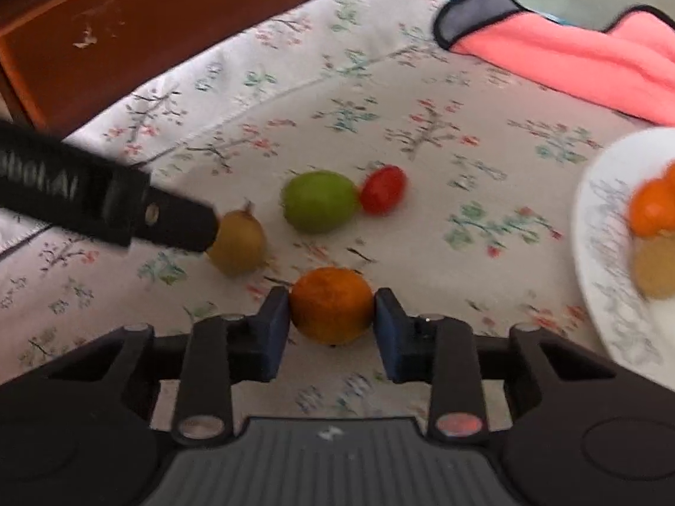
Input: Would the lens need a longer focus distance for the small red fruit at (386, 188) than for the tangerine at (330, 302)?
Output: yes
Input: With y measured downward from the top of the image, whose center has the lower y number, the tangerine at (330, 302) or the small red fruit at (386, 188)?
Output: the small red fruit
